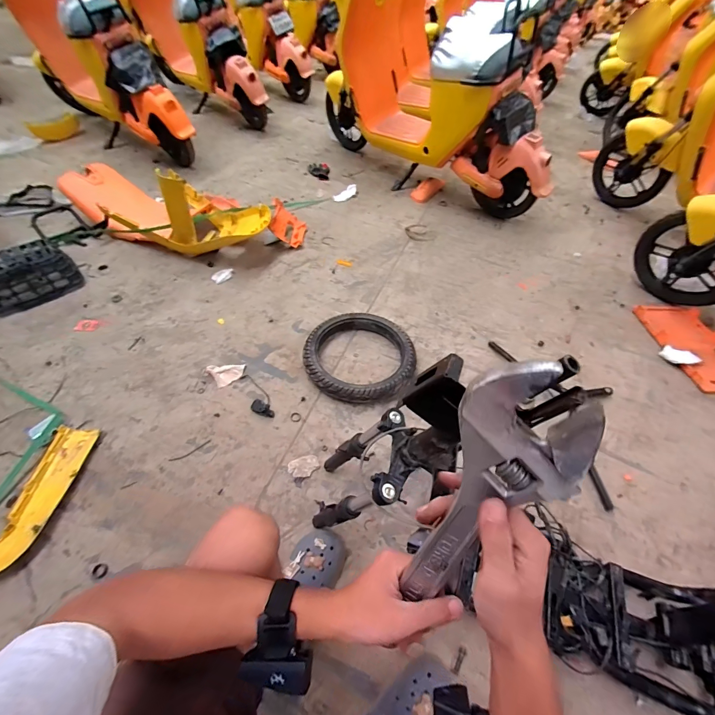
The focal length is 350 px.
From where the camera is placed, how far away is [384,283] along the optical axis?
1459 mm

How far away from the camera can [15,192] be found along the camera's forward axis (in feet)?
5.198

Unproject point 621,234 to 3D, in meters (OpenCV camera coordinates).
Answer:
(1.335, -0.621, 1.762)

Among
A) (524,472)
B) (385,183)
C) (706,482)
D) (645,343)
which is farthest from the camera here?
(385,183)

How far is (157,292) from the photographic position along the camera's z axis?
1.359 meters

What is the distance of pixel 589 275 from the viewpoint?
155.9 centimetres

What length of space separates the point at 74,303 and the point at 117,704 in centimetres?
130.8

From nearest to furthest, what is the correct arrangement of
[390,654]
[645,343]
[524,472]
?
[524,472], [390,654], [645,343]

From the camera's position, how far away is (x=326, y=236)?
1.666 m

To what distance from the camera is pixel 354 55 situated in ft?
5.693

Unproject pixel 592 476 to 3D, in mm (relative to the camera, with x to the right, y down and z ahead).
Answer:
(635, 322, 943)

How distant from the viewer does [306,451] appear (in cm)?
98.2

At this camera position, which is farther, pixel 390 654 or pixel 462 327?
pixel 462 327

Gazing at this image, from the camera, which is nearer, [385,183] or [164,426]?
[164,426]

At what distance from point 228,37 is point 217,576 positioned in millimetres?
2858

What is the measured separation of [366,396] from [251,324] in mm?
527

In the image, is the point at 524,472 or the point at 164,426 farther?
the point at 164,426

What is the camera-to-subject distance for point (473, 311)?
137.4 centimetres

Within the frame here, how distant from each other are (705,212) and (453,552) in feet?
5.209

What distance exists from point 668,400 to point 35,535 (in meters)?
1.769

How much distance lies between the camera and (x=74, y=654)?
0.258m

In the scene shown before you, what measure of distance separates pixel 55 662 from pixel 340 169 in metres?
2.324

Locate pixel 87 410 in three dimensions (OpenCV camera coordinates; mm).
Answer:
(-770, 152, 995)
